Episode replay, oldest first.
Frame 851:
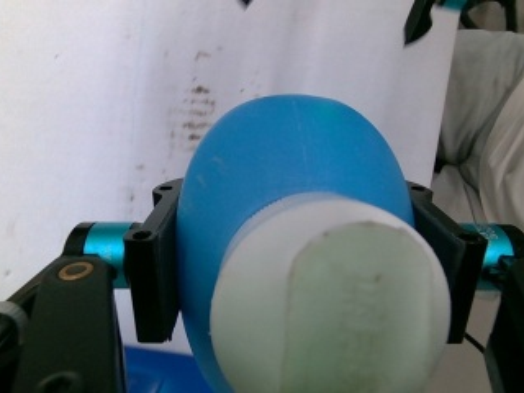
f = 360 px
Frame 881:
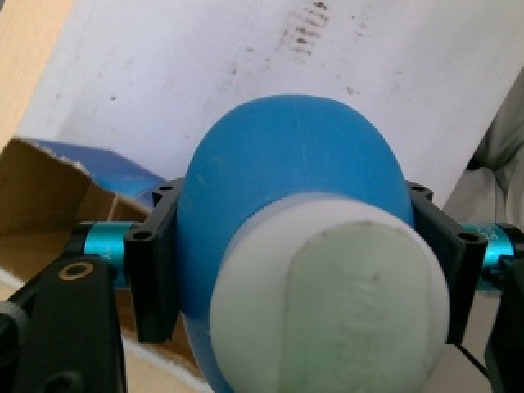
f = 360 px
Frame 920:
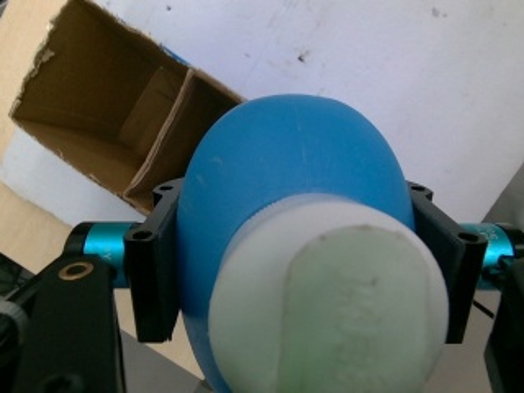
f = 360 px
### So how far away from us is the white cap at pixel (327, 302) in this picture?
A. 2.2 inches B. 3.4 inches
A

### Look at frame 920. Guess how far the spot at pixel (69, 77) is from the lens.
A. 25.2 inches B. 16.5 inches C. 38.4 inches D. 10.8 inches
D

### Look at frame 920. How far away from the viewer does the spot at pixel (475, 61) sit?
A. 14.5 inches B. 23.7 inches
A

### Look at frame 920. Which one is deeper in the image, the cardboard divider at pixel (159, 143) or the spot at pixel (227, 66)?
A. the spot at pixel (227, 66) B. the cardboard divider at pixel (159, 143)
A

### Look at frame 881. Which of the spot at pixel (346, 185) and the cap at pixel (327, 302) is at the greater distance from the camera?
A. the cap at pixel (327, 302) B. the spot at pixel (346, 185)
B

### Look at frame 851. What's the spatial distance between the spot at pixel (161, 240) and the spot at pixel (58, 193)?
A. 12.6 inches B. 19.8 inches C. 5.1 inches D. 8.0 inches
A

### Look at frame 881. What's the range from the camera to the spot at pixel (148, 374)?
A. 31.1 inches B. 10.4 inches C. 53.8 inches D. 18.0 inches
D

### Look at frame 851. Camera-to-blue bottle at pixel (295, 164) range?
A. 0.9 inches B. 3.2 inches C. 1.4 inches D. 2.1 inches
B

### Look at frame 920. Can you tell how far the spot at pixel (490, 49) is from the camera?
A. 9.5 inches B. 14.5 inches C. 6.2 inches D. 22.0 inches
B

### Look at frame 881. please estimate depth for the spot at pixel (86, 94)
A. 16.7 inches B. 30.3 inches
A

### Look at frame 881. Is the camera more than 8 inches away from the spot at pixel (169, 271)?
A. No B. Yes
A

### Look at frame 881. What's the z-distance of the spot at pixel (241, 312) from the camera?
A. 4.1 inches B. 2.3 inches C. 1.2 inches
B

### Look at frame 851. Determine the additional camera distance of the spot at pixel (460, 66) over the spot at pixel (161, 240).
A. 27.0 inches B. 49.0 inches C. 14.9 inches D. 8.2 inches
C

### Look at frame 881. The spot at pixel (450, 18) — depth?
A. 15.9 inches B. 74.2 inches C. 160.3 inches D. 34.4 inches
A

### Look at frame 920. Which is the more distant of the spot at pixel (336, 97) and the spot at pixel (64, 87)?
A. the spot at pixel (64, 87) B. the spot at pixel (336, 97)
B

